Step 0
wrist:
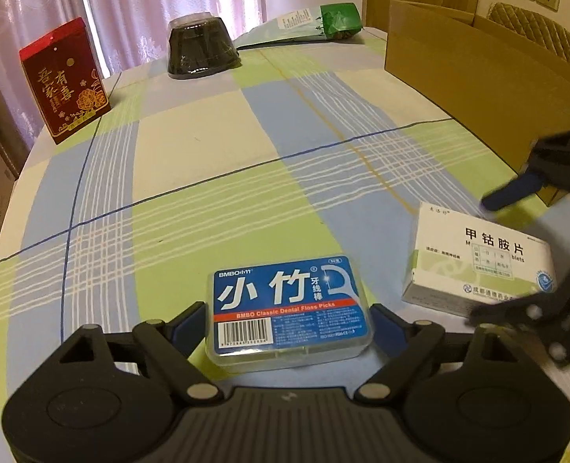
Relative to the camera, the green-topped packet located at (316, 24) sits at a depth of 478 millimeters.
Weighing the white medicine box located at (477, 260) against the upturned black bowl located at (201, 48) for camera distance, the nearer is the white medicine box.
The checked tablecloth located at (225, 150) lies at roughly 280 millimeters from the camera.
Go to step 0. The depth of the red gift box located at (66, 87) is 289 millimeters.
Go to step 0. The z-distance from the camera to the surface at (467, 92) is 273 millimeters.
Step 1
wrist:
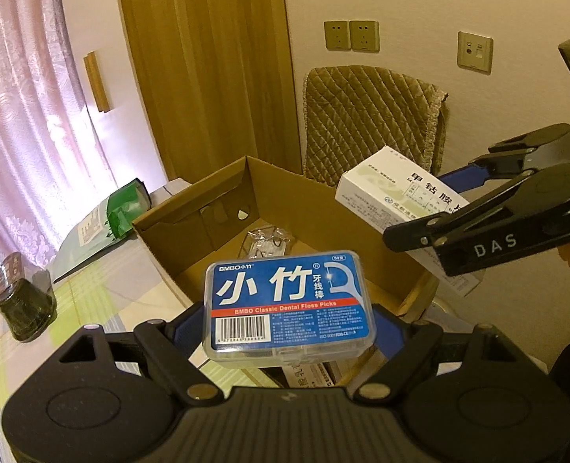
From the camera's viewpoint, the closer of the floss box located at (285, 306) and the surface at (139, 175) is the floss box located at (285, 306).
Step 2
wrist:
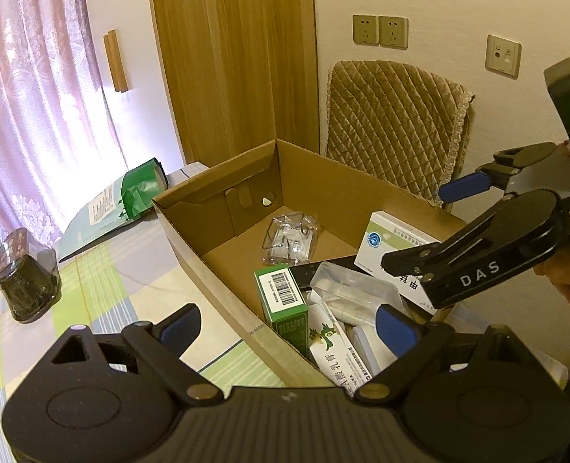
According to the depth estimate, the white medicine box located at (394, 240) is 309 millimeters from the camera.
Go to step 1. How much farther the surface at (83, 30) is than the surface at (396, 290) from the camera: 278 millimeters.
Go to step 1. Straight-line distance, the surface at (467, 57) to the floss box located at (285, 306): 688 millimeters.
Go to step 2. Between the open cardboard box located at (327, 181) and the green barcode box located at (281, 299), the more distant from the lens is the open cardboard box.
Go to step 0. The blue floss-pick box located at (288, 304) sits 133 millimeters from the camera.
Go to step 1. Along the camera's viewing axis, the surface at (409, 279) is 334 millimeters out.
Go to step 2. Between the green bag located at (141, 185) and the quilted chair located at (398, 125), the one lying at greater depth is the quilted chair.
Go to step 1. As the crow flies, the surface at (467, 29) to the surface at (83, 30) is 1134 millimeters.
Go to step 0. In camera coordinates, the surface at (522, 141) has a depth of 224 millimeters.
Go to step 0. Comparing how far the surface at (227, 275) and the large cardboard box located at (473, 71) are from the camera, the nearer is the surface at (227, 275).
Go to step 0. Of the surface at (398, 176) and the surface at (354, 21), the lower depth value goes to the surface at (398, 176).
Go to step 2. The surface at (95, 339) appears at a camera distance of 78 millimeters.
